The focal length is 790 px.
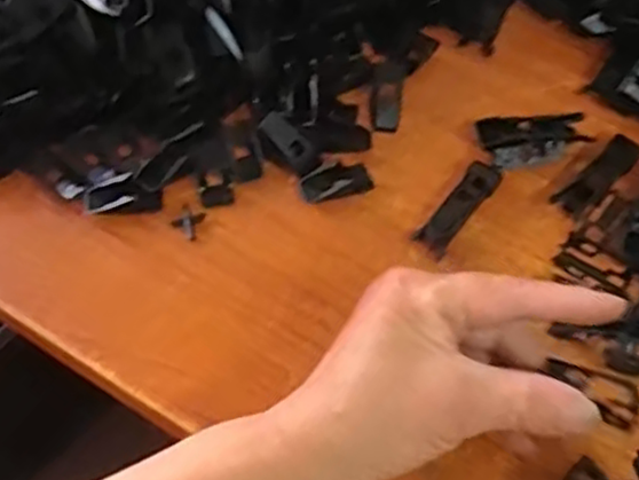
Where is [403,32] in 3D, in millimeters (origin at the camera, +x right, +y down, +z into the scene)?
(53, -132, 498)

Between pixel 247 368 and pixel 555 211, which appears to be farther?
pixel 555 211

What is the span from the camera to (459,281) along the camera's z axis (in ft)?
1.078

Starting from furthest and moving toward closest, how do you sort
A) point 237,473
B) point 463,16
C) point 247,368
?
point 463,16 > point 247,368 > point 237,473

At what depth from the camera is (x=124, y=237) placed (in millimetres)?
422

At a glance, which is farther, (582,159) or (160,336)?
(582,159)

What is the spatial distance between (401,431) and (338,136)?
0.198 metres

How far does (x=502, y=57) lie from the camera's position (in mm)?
504

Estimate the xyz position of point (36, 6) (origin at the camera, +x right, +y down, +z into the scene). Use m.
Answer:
(-0.162, -0.133, 0.443)

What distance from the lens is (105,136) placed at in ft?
1.458

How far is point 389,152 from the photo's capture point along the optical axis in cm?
45.7

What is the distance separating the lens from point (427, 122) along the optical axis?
470 millimetres

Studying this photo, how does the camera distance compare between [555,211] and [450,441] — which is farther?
[555,211]

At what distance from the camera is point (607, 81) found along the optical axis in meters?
0.481

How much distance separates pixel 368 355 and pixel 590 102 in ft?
0.846

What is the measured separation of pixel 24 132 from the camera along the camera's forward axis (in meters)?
0.438

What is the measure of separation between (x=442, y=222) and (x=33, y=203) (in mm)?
223

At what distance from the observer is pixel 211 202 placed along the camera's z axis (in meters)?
0.433

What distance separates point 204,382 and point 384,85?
0.675ft

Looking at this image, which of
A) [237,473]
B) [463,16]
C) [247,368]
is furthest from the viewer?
[463,16]

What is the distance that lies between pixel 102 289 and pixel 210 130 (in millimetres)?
109

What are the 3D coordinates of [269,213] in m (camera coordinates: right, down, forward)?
(-0.027, -0.014, 0.431)

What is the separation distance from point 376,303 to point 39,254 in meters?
0.192
